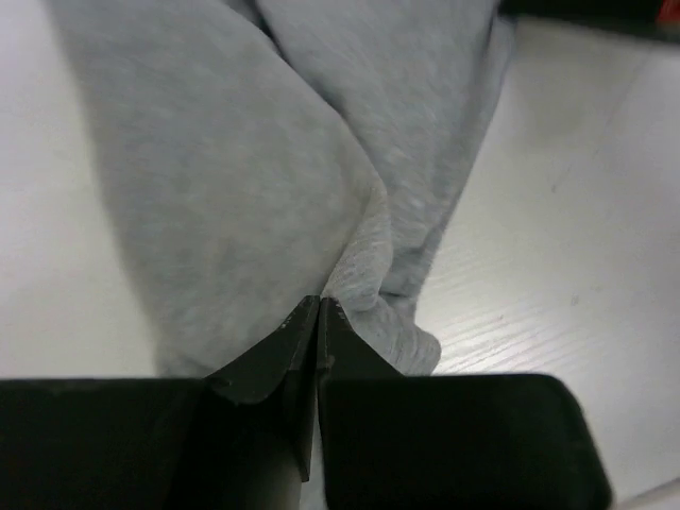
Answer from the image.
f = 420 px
Q1. How far is the spot at (x=667, y=158) from where the picture was taken? (in cm)
A1. about 23.2 cm

Q2. In the actual world, the spot at (x=172, y=48) is how far from the spot at (x=219, y=225)? (in cm)
A2. about 9.0 cm

Q3. What is the true 3D distance from the spot at (x=492, y=89) to the spot at (x=261, y=113)? (in cm)
A3. about 12.2 cm

Q4. What is the true 3D distance from the spot at (x=190, y=336) to the spot at (x=667, y=158)? (in cm)
A4. about 27.7 cm

Q5. Checking: how far is the spot at (x=219, y=225) from my camera right now? (in cm)
A5. about 20.2 cm

Q6. Can you tell how far the spot at (x=190, y=336) is from the camera? (in cm)
A6. about 20.0 cm

